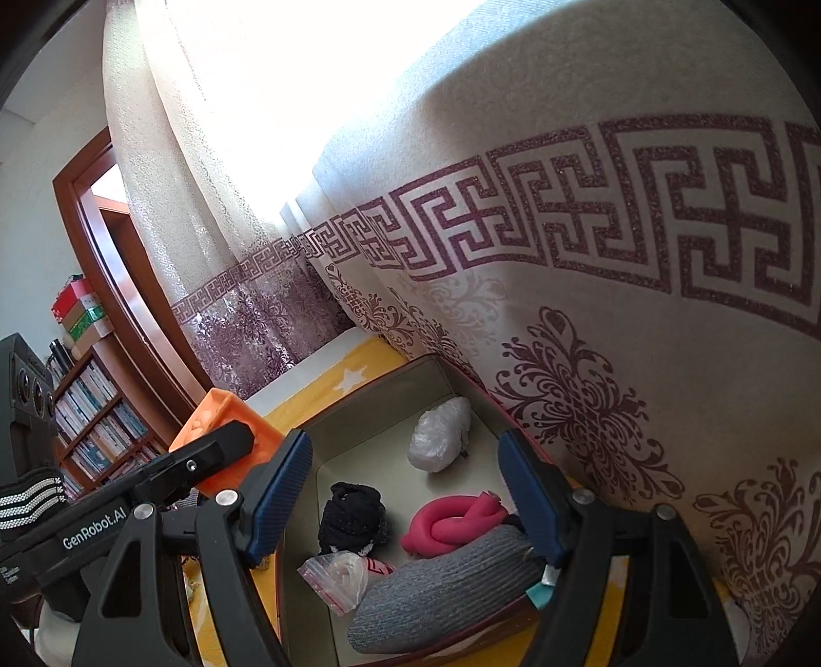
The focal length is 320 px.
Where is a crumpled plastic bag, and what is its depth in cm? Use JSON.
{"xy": [441, 434], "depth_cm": 24.2}
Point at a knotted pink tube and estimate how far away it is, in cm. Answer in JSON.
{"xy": [454, 520], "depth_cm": 16.7}
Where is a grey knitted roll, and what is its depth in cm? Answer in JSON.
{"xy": [441, 589], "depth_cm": 10.6}
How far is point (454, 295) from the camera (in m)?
0.16
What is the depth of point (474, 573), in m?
0.11
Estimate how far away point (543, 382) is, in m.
0.17
